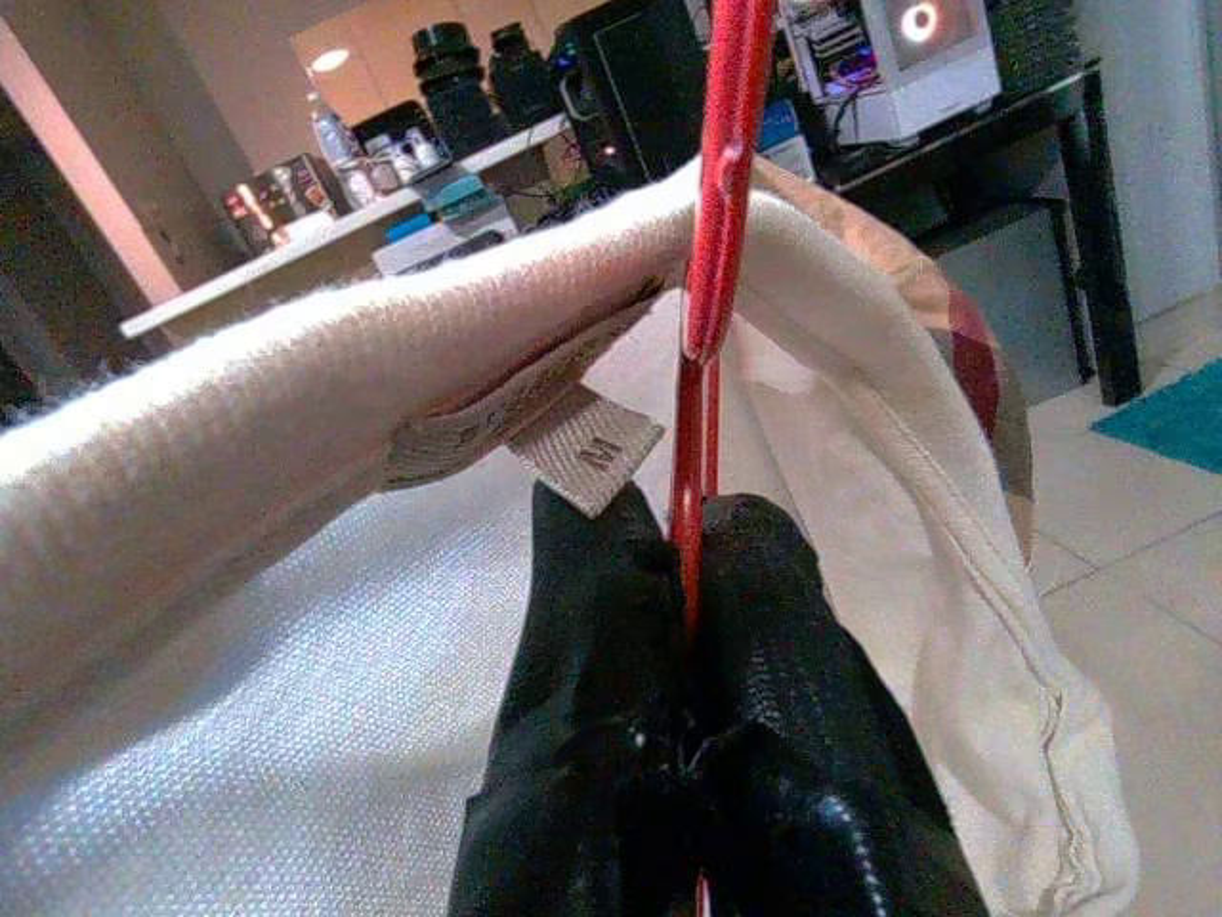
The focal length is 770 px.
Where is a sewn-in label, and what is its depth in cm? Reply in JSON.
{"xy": [587, 447], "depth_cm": 7.9}
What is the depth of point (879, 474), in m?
0.143
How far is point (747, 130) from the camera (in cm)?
6.2
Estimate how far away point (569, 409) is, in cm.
8.2
